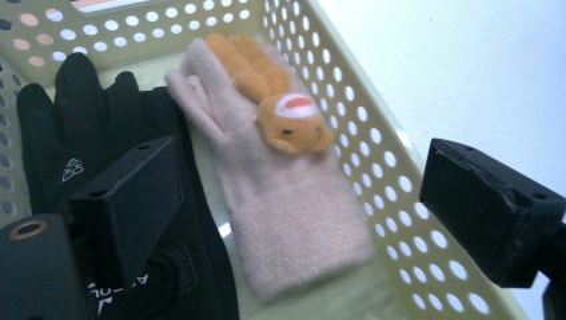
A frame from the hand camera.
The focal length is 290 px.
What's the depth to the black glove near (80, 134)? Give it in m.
Estimated at 0.18 metres.
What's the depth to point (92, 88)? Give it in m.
Estimated at 0.20 metres.
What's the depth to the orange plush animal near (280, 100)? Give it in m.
Estimated at 0.17 metres.
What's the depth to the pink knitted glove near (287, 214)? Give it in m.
Estimated at 0.17 metres.
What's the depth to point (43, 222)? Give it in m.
Estimated at 0.07 metres.
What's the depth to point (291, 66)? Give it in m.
Estimated at 0.23 metres.
